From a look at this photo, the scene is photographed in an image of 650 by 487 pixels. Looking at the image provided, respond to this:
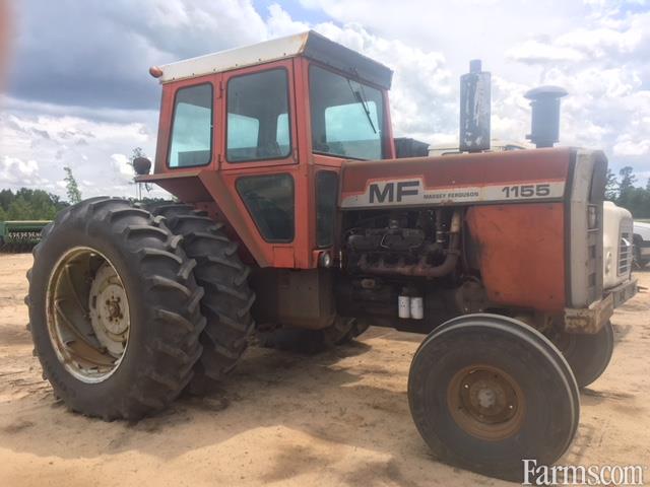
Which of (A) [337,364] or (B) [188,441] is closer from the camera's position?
(B) [188,441]

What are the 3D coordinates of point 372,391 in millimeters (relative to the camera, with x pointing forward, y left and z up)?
(4633, -379, -1185)

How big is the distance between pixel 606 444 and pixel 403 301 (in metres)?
1.58

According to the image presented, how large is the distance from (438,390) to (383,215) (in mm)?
1517

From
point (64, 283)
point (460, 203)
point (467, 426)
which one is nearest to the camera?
point (467, 426)

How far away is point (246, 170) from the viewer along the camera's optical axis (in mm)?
4434

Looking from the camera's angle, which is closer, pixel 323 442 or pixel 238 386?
pixel 323 442

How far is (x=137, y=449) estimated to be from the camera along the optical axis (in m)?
3.57

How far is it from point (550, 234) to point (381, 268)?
1.22m

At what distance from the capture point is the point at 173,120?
494 centimetres

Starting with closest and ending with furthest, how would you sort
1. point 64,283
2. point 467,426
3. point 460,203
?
point 467,426
point 460,203
point 64,283

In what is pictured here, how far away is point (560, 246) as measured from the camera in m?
3.58

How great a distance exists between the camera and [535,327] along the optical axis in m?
3.94

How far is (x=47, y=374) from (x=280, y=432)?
77.3 inches

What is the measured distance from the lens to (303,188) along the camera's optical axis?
164 inches

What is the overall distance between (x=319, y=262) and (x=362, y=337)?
240cm

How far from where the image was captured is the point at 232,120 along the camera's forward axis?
14.9 ft

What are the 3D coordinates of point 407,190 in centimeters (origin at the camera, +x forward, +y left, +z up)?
(412, -59, 38)

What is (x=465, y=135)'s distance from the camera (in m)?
3.79

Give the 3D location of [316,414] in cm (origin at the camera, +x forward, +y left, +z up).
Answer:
(412, 6, -122)

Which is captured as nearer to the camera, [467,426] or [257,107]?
[467,426]

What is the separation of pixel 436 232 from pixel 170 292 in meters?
1.88

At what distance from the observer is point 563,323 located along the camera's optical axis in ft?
12.8
